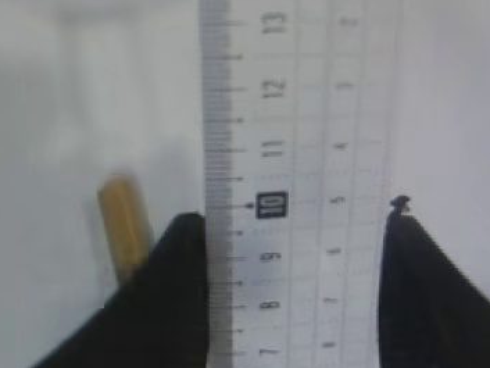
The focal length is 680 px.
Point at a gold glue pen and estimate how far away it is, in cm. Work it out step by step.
Location: (124, 222)
Edge pixels: (106, 232), (148, 223)
Size in pixels = sqrt((148 - 106)^2 + (232 - 223)^2) = 43 px
Real size ≈ 1.7 cm
Depth = focal length * real size / size in pixels = 680 * 1.7 / 43 = 26.9 cm
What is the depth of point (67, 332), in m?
0.26
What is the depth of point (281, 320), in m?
0.12
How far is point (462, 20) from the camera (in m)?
0.30
